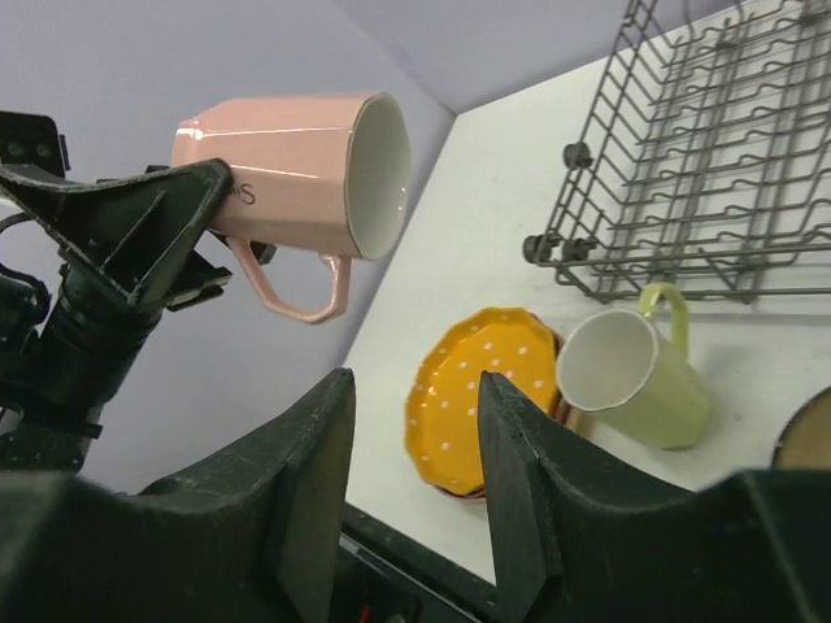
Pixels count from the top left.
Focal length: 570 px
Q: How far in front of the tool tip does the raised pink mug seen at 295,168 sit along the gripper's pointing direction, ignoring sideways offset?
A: Approx. 13.6 cm.
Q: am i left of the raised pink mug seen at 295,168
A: No.
